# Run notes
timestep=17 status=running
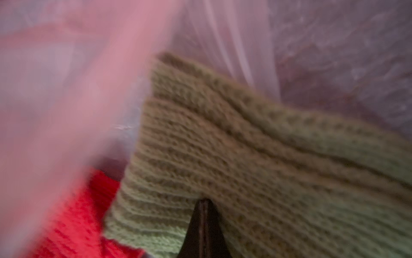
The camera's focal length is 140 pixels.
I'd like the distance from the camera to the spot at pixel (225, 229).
89 millimetres

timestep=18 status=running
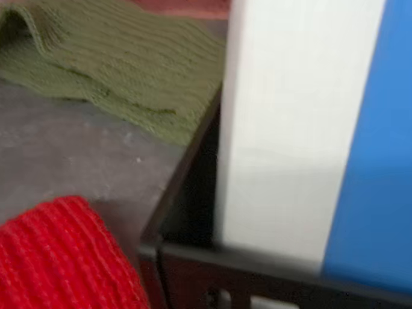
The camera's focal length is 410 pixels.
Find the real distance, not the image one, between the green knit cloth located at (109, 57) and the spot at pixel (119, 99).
34 millimetres

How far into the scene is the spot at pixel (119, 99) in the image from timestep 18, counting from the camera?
314 millimetres

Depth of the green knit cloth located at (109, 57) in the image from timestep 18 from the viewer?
326 millimetres

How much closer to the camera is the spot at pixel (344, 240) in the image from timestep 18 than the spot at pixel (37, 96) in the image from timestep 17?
39 millimetres

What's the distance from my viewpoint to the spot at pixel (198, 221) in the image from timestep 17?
75 millimetres

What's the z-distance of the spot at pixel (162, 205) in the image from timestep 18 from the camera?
122 millimetres

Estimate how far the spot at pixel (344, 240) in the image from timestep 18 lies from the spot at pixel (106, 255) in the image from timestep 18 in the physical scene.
112 millimetres

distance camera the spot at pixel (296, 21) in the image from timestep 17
92 millimetres

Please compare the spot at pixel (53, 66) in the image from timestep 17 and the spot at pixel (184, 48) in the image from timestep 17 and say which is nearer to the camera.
the spot at pixel (184, 48) in the image from timestep 17

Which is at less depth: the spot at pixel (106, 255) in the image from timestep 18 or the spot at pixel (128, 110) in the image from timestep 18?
the spot at pixel (106, 255) in the image from timestep 18

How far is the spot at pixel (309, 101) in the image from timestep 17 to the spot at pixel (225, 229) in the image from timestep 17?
91 millimetres

